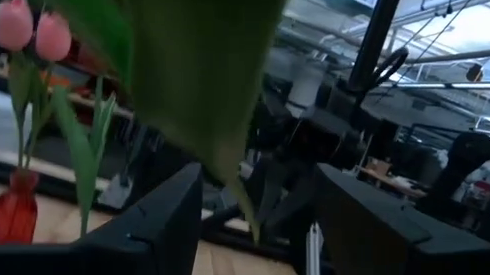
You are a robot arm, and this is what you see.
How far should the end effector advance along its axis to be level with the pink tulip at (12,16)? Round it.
roughly 21 cm
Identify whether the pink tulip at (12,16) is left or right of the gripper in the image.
left
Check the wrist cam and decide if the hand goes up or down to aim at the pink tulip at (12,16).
up
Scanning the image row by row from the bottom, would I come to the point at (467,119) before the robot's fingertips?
no
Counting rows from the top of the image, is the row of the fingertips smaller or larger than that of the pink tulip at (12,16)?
larger
